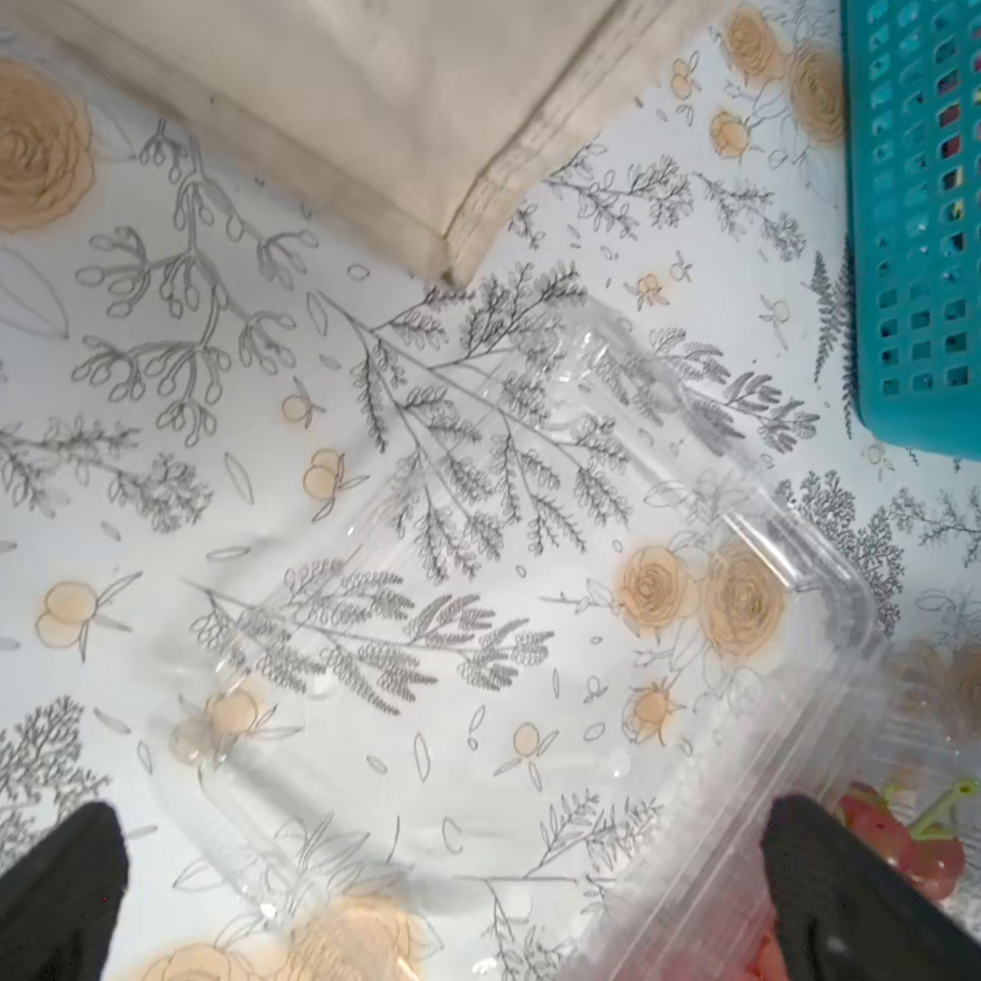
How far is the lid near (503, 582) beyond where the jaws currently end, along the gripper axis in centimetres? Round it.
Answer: Approx. 10cm
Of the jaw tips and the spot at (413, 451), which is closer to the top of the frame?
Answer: The spot at (413, 451)
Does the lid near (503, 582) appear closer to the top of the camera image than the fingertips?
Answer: Yes
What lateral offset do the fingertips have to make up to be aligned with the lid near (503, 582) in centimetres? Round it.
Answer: 2cm to the right
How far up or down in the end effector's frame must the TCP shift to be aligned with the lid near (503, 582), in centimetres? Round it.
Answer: 4cm down
